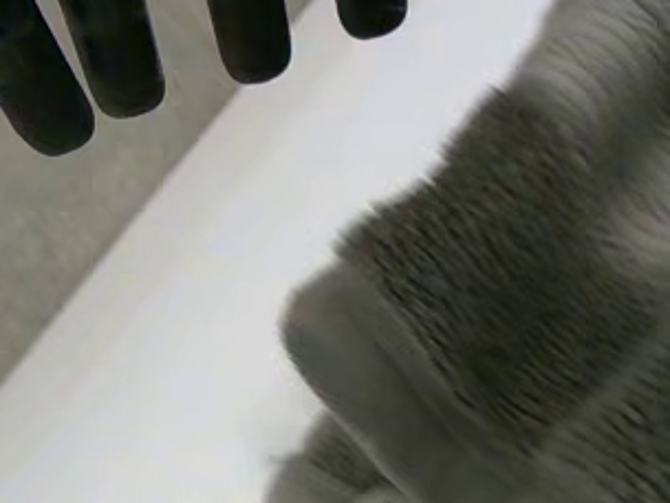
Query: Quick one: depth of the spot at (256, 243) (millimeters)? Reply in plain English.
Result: The spot at (256, 243) has a depth from the camera of 441 mm.
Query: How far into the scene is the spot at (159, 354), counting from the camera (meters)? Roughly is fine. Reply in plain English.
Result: In this image, the depth of the spot at (159, 354) is roughly 0.43 m.
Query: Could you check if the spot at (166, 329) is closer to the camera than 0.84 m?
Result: yes
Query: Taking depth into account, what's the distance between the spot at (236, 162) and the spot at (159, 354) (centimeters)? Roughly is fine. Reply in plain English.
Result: The distance of the spot at (236, 162) from the spot at (159, 354) is about 16 cm.
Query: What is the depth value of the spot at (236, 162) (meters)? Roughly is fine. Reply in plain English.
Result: The z-distance from the camera to the spot at (236, 162) is 0.55 m.
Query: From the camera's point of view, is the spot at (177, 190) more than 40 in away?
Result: no
